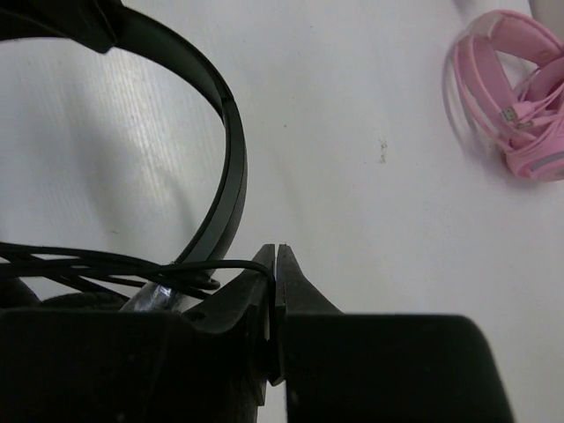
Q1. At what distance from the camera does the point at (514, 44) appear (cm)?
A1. Approximately 42.7 cm.

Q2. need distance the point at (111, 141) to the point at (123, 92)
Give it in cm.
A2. Somewhere around 4.3 cm.

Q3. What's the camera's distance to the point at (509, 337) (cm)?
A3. I'd say 43.1 cm.

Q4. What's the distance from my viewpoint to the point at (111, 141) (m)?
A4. 0.279 m, roughly.

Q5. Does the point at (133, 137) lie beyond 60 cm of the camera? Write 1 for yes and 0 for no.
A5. 0

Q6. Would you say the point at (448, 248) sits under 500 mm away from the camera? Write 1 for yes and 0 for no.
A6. 1

